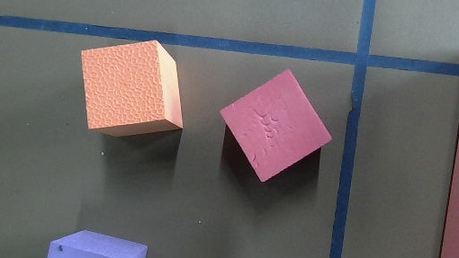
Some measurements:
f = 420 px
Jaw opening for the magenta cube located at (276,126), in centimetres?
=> ~5.9 cm
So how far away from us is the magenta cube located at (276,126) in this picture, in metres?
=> ~0.302 m
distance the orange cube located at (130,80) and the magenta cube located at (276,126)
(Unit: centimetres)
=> ~11.3 cm
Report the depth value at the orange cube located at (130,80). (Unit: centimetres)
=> ~31.0 cm
